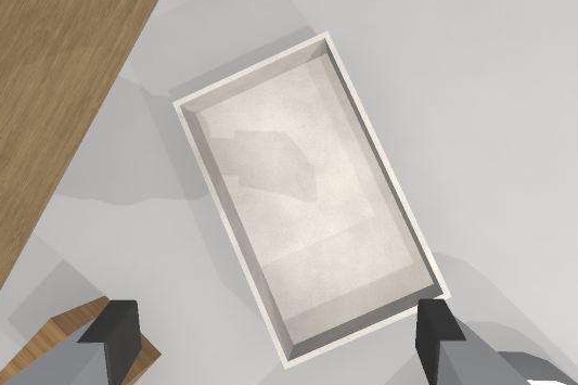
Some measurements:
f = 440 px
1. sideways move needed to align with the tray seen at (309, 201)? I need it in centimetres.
1.1 centimetres right.
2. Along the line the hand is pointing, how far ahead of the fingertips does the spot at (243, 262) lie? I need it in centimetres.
Around 8.8 centimetres to go.
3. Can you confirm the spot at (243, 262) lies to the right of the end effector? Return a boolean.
False
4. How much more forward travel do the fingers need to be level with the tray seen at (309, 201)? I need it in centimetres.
Something like 12.1 centimetres.
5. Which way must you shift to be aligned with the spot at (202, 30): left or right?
Left.
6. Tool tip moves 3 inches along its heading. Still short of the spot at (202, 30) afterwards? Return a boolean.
True
